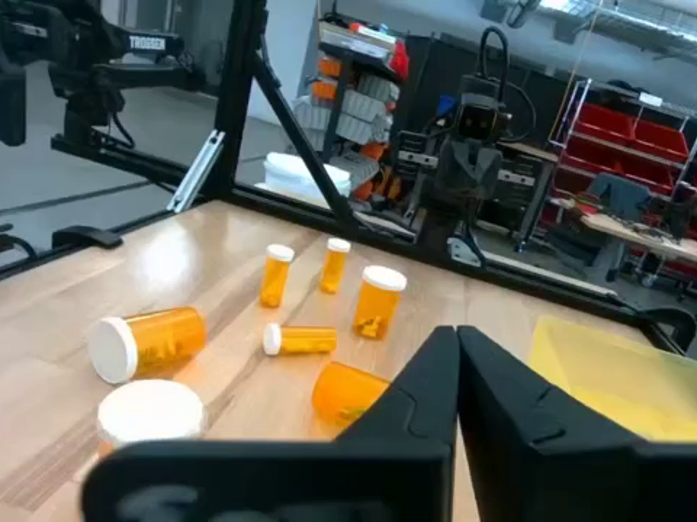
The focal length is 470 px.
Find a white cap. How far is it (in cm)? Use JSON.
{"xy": [381, 276], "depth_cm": 47.1}
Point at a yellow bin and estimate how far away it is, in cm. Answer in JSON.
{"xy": [677, 399], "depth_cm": 50.5}
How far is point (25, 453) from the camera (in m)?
0.254
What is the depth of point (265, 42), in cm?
69.7
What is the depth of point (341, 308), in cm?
53.0
